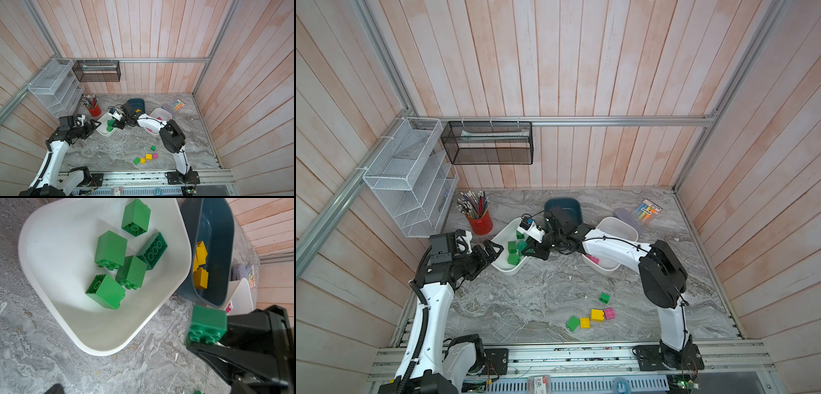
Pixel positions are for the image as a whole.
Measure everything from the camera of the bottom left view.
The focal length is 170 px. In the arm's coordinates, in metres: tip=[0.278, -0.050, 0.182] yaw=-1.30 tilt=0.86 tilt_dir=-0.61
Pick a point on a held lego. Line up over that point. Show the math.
Held lego: at (206, 326)
Spot straight below the gripper: (56, 341)
Offset right in the picture ~ 0.083 m
Offset up in the picture ~ 0.025 m
Picture right, in the arm's axes = (cos(yaw), sin(yaw)) = (cos(-1.30), sin(-1.30)) = (0.267, -0.964)
Picture up, in the arm's axes = (-sin(yaw), cos(yaw)) = (0.964, 0.267)
Move = offset right * picture right + offset up * picture up = 0.083 * (0.267, -0.964) + 0.025 * (0.964, 0.267) = (0.046, -0.073) m
Goal = tip + move = (0.278, -0.050) + (0.046, -0.073) = (0.324, -0.123) m
Distance to move = sqrt(0.046**2 + (-0.073)**2) = 0.086 m
Lined up to begin with (within 0.02 m)? 0.086 >= 0.02, so no
